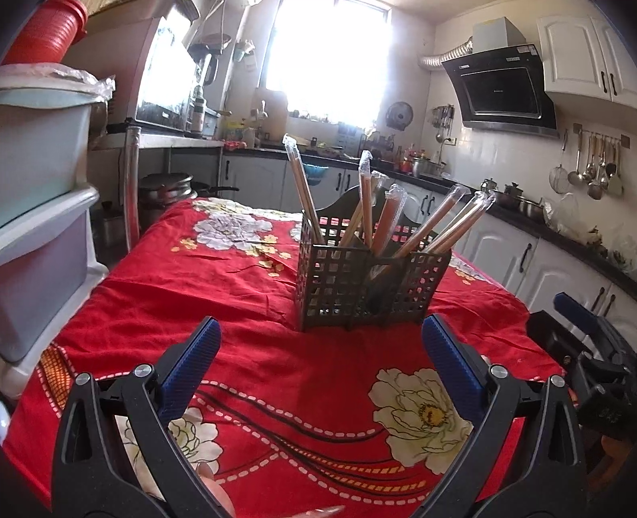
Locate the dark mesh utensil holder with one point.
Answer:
(357, 286)

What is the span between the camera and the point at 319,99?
193.0cm

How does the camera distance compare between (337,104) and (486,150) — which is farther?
(337,104)

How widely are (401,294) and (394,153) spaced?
2.187m

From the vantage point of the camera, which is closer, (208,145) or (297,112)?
(208,145)

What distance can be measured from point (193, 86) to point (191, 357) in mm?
936

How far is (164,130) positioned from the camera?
51.8 centimetres

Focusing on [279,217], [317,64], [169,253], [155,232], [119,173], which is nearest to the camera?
[169,253]

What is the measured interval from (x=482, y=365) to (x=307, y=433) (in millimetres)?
148

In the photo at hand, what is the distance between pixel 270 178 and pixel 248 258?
1.281 meters

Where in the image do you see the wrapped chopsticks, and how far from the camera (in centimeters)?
(366, 206), 22.9 centimeters

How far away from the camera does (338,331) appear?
0.279 m

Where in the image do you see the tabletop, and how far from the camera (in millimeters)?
[253, 303], 292 millimeters

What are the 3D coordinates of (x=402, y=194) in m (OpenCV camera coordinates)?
(0.066, -0.051, 0.182)

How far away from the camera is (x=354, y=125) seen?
203.8cm

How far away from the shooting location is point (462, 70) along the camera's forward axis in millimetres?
1182

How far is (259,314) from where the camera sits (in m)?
0.276

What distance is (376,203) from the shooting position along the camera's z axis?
12.06 inches

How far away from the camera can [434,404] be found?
19.1 centimetres

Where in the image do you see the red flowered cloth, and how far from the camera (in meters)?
[197, 278], 0.320 meters

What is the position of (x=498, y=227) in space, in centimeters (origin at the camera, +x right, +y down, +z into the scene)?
(82.5, -13.7, 90.5)
